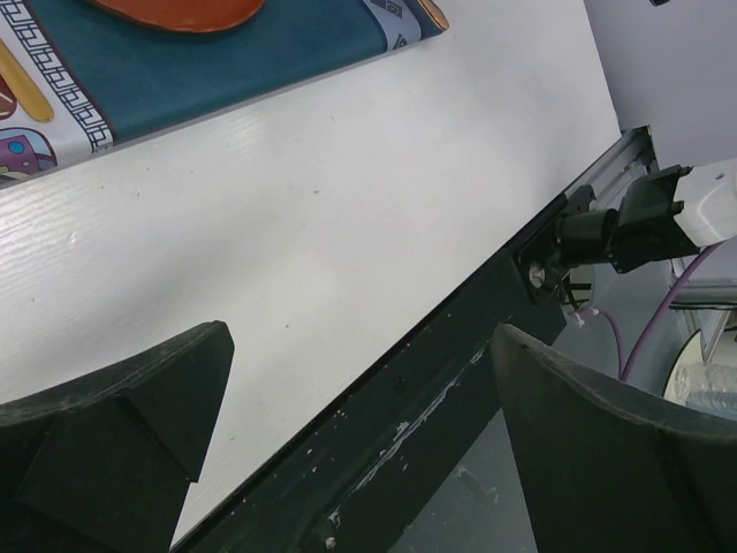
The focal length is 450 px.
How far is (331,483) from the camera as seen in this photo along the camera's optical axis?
34.6cm

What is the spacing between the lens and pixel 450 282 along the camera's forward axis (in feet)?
1.43

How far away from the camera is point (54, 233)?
0.801ft

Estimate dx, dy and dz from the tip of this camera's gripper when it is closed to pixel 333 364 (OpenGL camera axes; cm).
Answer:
(-2.7, -4.9, -20.2)

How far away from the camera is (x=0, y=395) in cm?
22.8

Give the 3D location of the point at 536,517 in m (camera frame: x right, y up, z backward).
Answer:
(0.040, -0.058, -0.109)

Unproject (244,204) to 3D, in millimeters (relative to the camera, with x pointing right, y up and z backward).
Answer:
(-89, 53, -312)

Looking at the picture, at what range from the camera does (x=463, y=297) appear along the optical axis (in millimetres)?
444

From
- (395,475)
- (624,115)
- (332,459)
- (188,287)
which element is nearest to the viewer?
(188,287)

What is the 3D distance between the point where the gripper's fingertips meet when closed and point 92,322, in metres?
0.19

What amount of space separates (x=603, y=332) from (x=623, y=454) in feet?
2.00

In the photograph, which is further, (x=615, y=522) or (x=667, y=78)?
(x=667, y=78)

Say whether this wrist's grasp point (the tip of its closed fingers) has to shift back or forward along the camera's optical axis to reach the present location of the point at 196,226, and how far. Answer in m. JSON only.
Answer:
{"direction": "forward", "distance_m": 0.142}

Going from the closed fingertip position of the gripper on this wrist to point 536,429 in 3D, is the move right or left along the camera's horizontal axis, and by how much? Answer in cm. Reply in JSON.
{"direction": "right", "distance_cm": 4.4}

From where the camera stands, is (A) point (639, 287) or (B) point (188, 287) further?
(A) point (639, 287)

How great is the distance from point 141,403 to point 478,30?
1.652 feet

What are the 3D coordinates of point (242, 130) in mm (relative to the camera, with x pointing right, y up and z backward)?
(-91, 104, -312)

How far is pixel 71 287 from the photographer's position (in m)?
0.25

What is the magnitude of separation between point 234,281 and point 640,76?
672 mm

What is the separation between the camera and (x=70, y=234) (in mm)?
249

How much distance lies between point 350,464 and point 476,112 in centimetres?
36.2

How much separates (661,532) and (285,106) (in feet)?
1.09

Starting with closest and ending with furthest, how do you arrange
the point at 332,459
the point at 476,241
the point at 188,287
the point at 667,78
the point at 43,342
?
the point at 43,342 → the point at 188,287 → the point at 332,459 → the point at 476,241 → the point at 667,78

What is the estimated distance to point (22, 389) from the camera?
0.23 metres

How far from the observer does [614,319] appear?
628mm

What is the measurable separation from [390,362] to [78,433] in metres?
0.32

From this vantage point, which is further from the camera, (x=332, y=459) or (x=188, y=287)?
(x=332, y=459)
